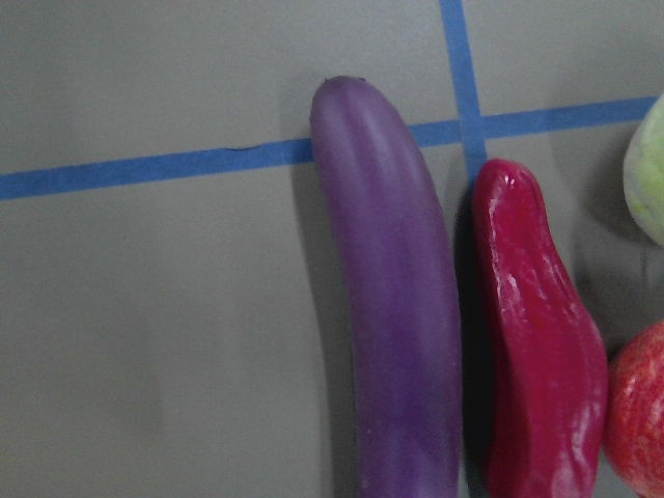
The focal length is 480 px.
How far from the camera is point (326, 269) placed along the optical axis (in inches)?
7.83

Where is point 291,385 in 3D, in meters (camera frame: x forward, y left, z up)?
(0.197, 0.017, -0.055)

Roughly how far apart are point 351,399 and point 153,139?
13.3cm

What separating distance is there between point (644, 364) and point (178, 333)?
17.5 centimetres

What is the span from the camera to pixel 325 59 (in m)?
0.20

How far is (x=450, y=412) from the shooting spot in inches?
6.72

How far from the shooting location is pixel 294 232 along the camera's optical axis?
19.8 centimetres

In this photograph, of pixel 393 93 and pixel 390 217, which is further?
pixel 393 93

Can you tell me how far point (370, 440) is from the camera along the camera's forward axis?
173 millimetres

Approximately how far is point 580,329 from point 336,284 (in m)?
0.09

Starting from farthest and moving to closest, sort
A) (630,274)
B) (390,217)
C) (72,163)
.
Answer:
1. (630,274)
2. (72,163)
3. (390,217)

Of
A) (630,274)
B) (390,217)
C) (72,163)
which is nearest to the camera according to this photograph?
(390,217)

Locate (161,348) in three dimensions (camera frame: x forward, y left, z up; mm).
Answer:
(192, 68, -39)

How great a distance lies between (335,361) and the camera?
0.20 meters

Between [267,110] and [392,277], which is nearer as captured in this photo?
[392,277]

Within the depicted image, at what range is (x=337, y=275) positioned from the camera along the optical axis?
0.20 meters

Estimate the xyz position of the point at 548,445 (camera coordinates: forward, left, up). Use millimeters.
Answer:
(167, -75, -68)

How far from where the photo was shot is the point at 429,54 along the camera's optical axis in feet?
0.67

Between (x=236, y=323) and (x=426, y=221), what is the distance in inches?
3.38

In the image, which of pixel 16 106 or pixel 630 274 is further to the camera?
pixel 630 274

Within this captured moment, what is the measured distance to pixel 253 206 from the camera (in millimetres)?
196

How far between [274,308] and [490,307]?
0.09 metres

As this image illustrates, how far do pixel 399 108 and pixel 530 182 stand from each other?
2.40 inches
